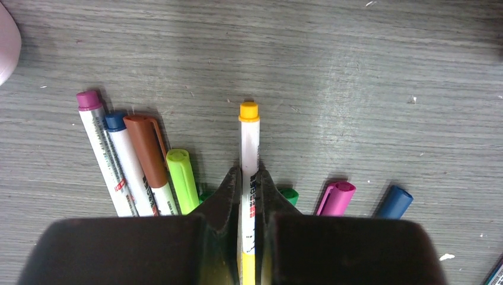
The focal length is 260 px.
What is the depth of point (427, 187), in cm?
15.6
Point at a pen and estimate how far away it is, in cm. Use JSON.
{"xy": [249, 143], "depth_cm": 12.9}
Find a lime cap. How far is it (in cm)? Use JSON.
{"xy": [181, 180], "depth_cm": 13.8}
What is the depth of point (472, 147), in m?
0.143
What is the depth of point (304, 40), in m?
0.118
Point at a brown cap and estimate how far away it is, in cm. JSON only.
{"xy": [147, 149], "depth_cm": 13.1}
